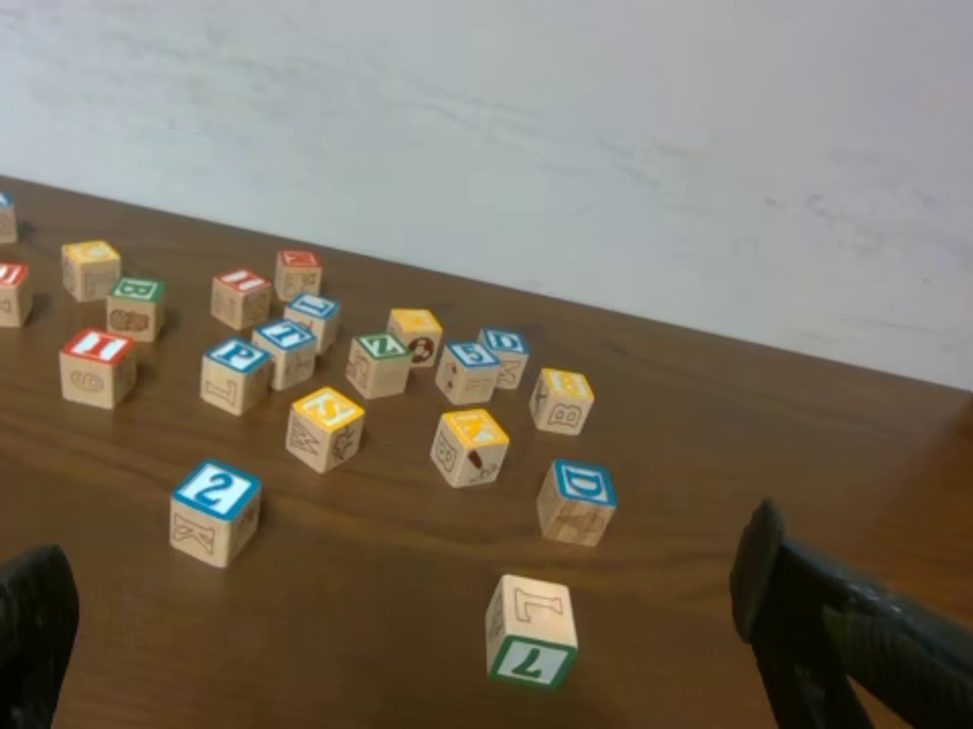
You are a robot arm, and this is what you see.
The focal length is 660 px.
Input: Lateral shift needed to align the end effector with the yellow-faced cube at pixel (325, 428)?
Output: 1.5 in to the left.
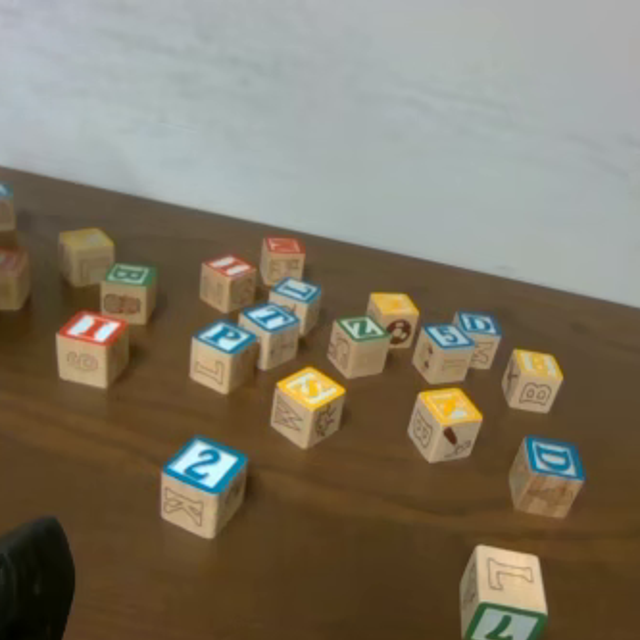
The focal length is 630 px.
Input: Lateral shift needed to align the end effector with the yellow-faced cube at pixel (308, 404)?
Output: 1.5 in to the left.
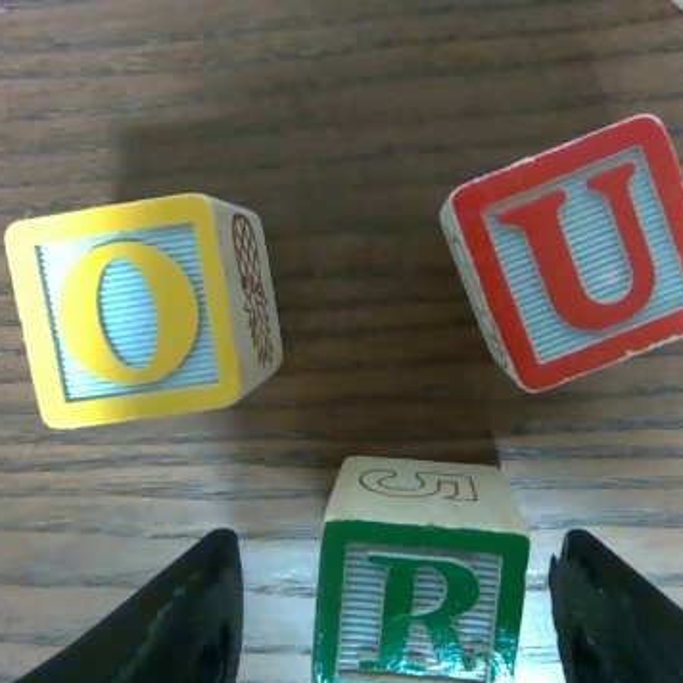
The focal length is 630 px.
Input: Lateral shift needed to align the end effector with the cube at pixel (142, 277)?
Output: 1.3 in to the left.
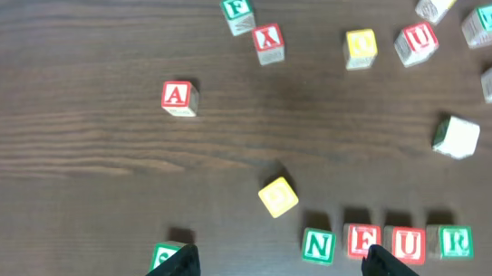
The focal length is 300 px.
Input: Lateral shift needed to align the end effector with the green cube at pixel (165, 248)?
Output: 4.4 in to the left.
